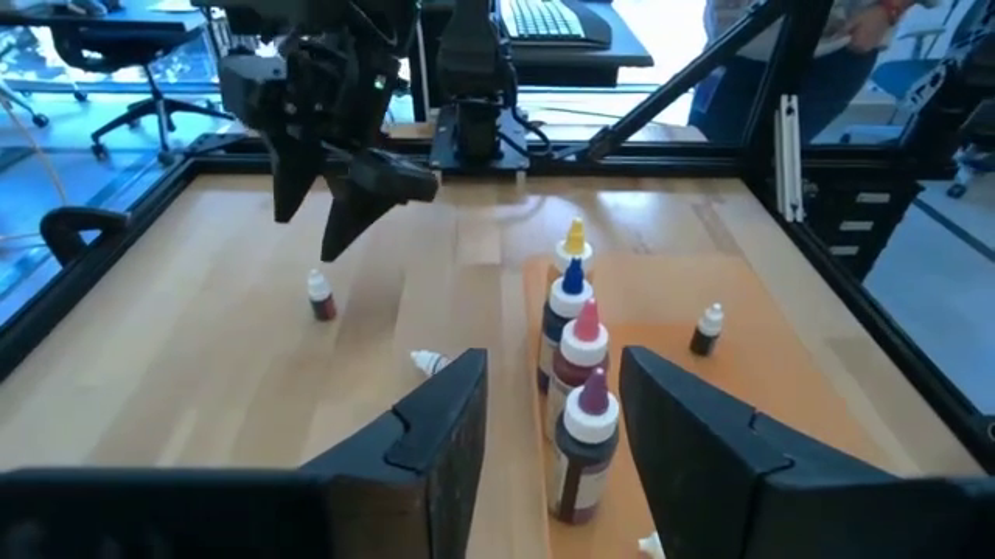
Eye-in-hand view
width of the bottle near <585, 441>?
3.2 cm.
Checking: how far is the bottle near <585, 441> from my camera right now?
25.7 cm.
